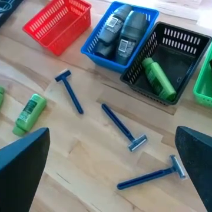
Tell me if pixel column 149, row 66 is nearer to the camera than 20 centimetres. no
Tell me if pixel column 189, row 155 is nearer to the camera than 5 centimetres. no
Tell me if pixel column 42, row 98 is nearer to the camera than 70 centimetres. yes
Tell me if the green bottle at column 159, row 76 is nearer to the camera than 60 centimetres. yes
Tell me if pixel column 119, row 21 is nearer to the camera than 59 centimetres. yes
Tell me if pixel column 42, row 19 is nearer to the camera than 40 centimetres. no
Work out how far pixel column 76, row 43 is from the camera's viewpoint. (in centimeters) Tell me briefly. The camera is 48.8 centimetres from pixel column 76, row 43.
